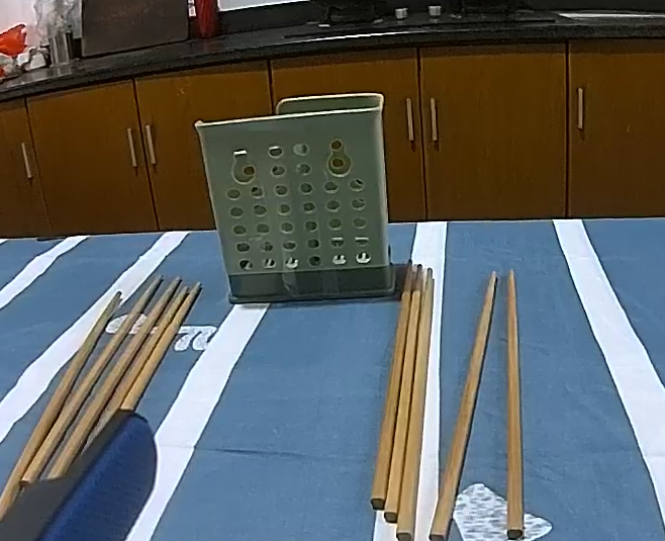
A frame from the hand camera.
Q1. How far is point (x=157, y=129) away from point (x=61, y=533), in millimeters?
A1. Approximately 1655 millimeters.

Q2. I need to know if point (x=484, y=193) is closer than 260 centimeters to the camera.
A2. Yes.

